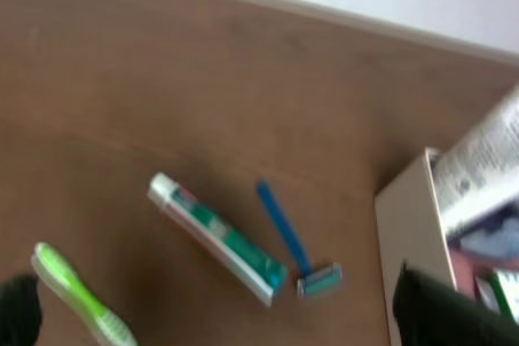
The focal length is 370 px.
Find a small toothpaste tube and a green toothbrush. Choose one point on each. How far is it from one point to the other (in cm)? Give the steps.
Small toothpaste tube: at (257, 269), depth: about 32.2 cm
Green toothbrush: at (55, 272), depth: about 30.2 cm
Gap across the image: about 16.7 cm
Depth gap = 32.2 - 30.2 = 2.0 cm
Total distance = sqrt(gap across the image^2 + depth gap^2) = sqrt(16.7^2 + 2.0^2) = 16.8 cm
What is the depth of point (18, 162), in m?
0.361
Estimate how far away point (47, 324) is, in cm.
28.5
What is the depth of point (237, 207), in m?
0.365
